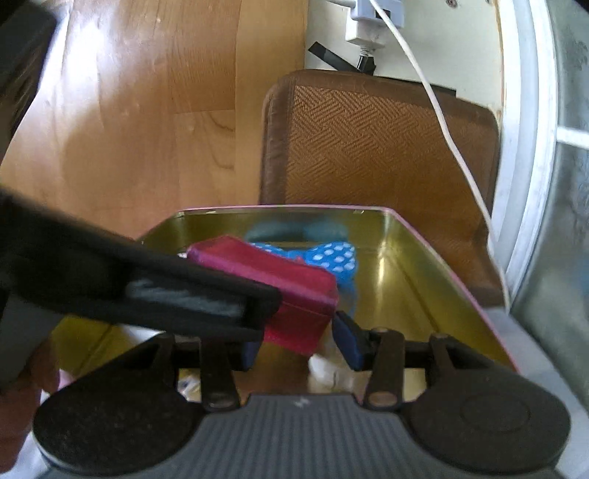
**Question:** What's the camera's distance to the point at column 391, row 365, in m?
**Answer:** Maybe 0.071 meters.

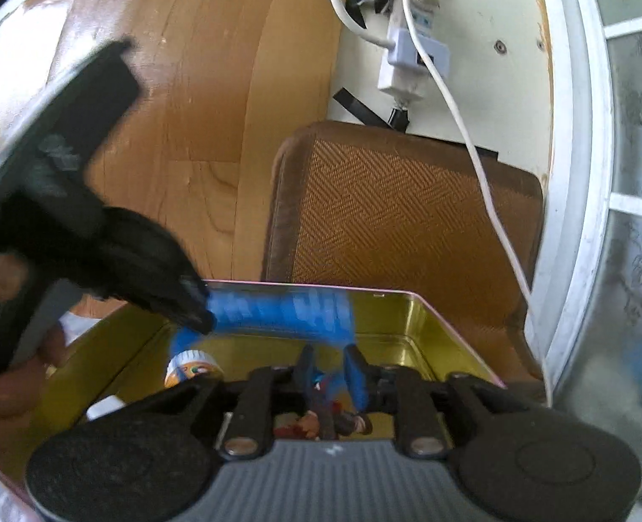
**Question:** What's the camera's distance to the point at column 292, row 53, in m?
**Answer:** Maybe 0.297 meters.

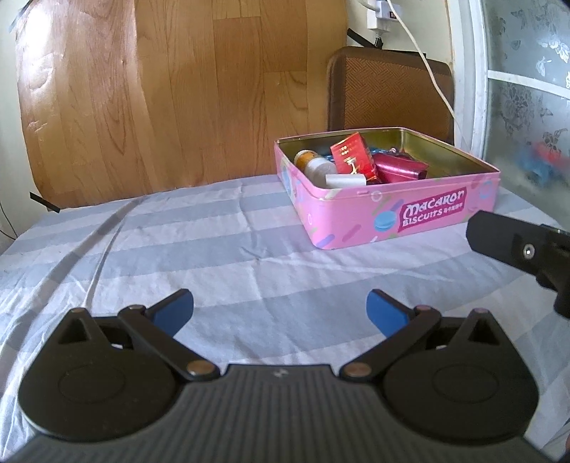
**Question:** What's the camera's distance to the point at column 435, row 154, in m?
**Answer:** Maybe 0.454 meters.

